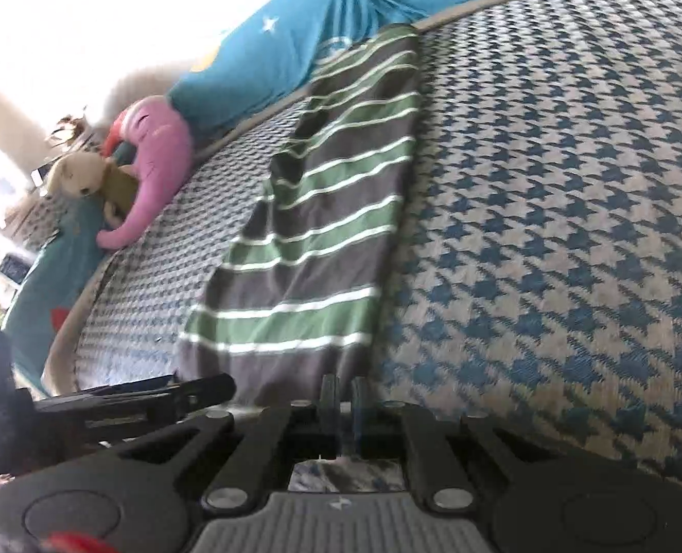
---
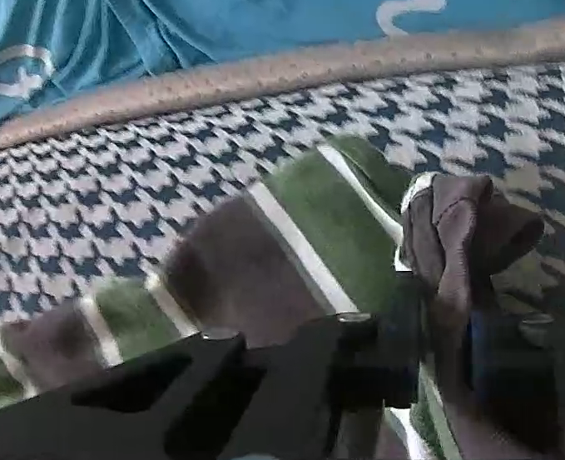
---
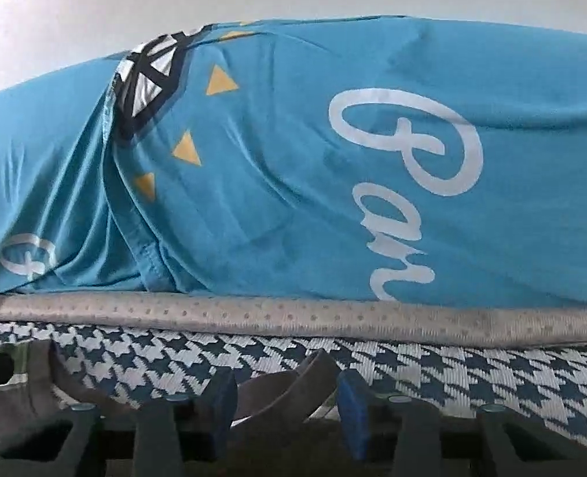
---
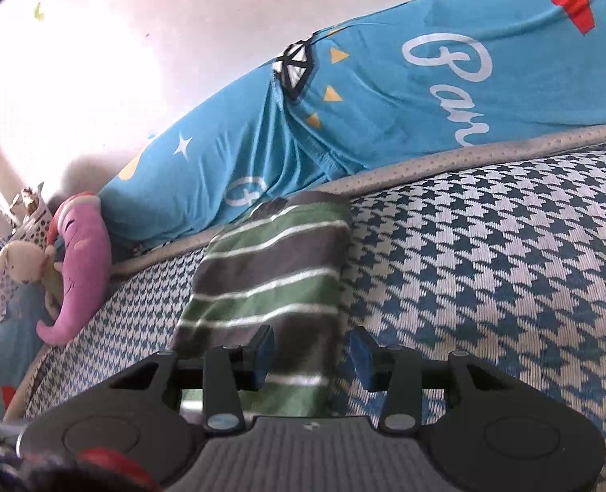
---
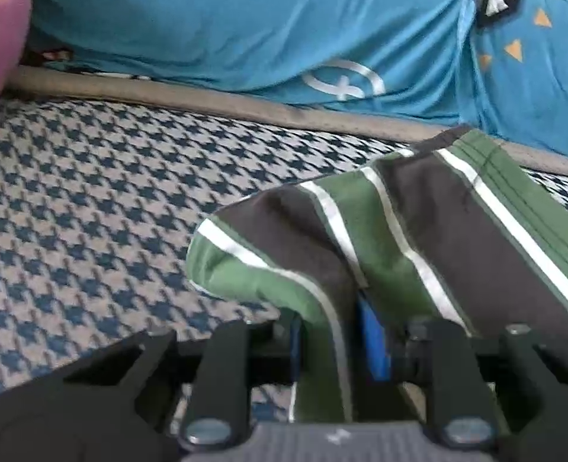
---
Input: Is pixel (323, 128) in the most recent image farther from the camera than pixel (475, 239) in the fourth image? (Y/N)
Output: Y.
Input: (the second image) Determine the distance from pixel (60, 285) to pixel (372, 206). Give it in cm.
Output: About 15.6cm.
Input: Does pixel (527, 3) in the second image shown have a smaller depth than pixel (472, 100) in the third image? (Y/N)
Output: N.
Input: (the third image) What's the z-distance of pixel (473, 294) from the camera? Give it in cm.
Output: About 23.5cm.
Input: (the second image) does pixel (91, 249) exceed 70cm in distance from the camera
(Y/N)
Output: N.
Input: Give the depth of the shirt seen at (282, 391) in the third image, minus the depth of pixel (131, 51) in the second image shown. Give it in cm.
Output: -18.7cm.
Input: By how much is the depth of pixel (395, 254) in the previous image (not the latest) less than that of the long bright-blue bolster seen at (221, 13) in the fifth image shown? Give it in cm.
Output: 17.2cm.
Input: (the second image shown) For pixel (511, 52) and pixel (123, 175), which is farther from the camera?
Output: Pixel (123, 175).
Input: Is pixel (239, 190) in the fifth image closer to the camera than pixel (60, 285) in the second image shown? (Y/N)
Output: N.
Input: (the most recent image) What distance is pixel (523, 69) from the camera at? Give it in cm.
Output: About 35.9cm.
